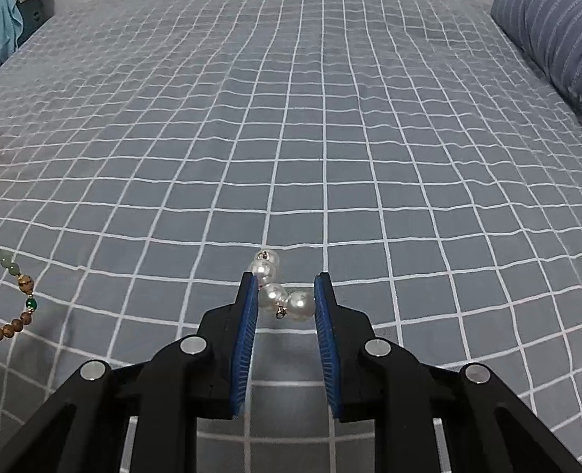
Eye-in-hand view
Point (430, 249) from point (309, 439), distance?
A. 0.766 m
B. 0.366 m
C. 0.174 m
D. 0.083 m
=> C
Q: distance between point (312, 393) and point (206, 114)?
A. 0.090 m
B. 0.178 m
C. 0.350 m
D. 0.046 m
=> C
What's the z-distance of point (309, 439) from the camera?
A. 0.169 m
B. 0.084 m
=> A
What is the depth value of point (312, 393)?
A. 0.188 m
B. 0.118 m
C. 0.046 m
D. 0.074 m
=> A
